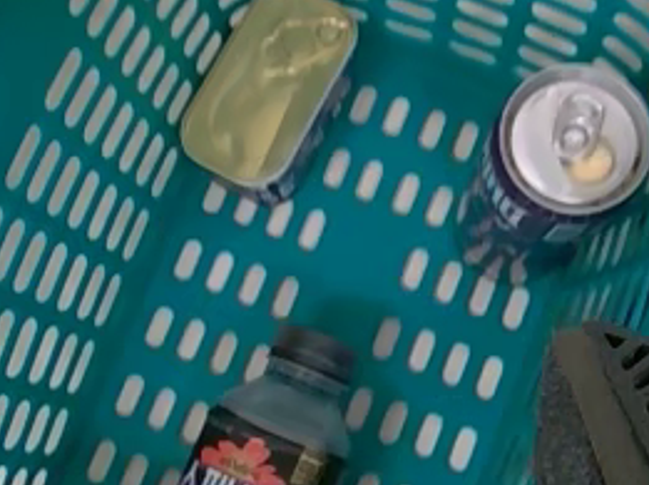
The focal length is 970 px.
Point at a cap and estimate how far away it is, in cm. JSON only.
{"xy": [299, 344], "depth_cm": 42.8}
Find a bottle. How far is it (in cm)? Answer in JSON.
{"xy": [259, 476], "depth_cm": 40.5}
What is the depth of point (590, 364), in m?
0.109
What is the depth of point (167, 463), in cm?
47.9
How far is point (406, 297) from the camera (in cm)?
48.4
